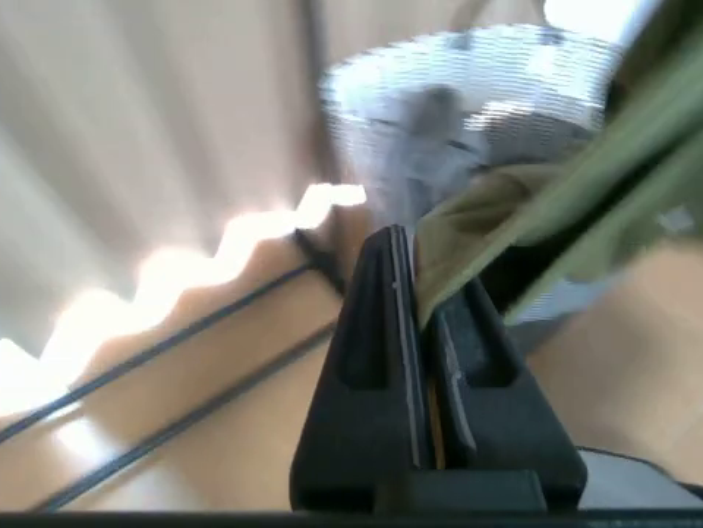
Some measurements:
Compute the depth of the surface at x=183, y=273 in camera coordinates.
[1] 39.1 inches
[2] 19.0 inches
Answer: 1
what is distance between the surface at x=416, y=28 and the surface at x=344, y=254
[1] 4.0 inches
[2] 6.7 inches
[3] 18.6 inches
[4] 11.2 inches
Answer: 3
Between the surface at x=66, y=251 and the surface at x=177, y=254, what's the distance?
[1] 7.9 inches
[2] 12.2 inches
Answer: 1
Is the surface at x=177, y=254 more distant from the camera than 93 inches?
[1] Yes
[2] No
Answer: 2
Any idea how far the surface at x=204, y=170 is from the surface at x=495, y=82?
[1] 20.4 inches
[2] 9.5 inches
Answer: 1
From where the camera sits, does the surface at x=204, y=170 lie nearer than the surface at x=344, y=254?
[1] No
[2] Yes
Answer: 2
depth from camera for the surface at x=416, y=28
[1] 36.8 inches
[2] 18.1 inches
Answer: 1
